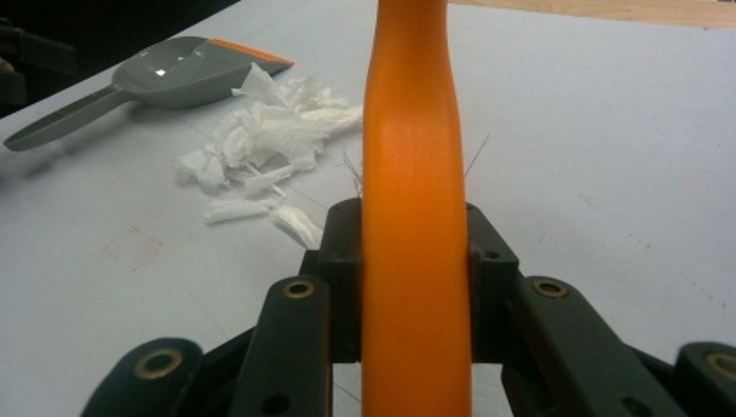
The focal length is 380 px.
1. How far is the dustpan located at x=183, y=73 to the scraps located at x=261, y=148? [cm] Tell me briefly.
About 25.6 cm.
2. How far is point x=578, y=115 to point x=118, y=219? [cm] Tell me briefly.
About 33.9 cm.
3. How far is point x=618, y=172 to point x=601, y=72? [cm] Tell me briefly.
About 11.2 cm.
4. How far is point x=52, y=284 to point x=608, y=202? [cm] Tell me briefly.
About 34.5 cm.
5. how far away is the scraps located at x=261, y=148 from the camera in this shot
[cm] Tell me briefly.
Somewhere near 27.3 cm.
6. From this vantage point, how far off is the dustpan located at x=183, y=73? [cm] Answer in a sentence.
I'd say 44.9 cm.
7. Judging by depth only, is point x=118, y=219 nearer to the viewer than point x=618, y=172? (Y/N)
N.
8. Find the depth of point x=52, y=284. [cm] Tell me briefly.
Roughly 24.7 cm.
